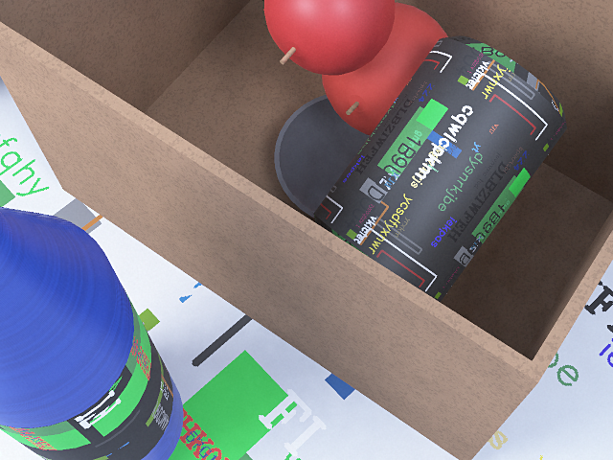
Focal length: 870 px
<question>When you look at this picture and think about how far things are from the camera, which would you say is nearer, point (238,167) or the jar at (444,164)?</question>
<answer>the jar at (444,164)</answer>
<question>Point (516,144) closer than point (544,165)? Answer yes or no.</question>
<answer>yes</answer>
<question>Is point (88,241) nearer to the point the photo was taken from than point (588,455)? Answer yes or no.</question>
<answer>yes</answer>
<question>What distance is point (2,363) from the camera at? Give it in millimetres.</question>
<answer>approx. 295 millimetres</answer>
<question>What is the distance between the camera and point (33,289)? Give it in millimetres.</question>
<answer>approx. 287 millimetres</answer>
